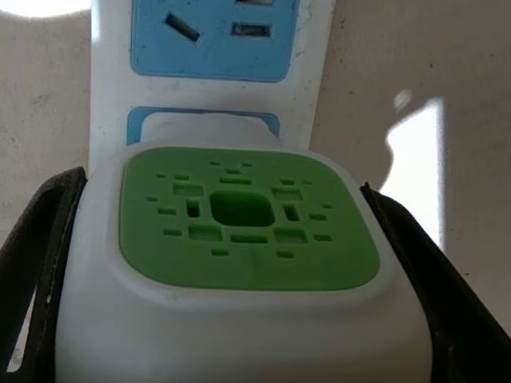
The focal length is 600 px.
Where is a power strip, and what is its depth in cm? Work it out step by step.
Location: (217, 7)
Edges: (91, 26), (328, 28)
Apparent size = sqrt((328 - 91)^2 + (28 - 26)^2) = 237 px
Real size: about 5.7 cm
Depth = focal length * real size / apparent size = 600 * 5.7 / 237 = 14.4 cm
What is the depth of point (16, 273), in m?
0.09
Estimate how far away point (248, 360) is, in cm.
7.3
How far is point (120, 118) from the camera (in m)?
0.15
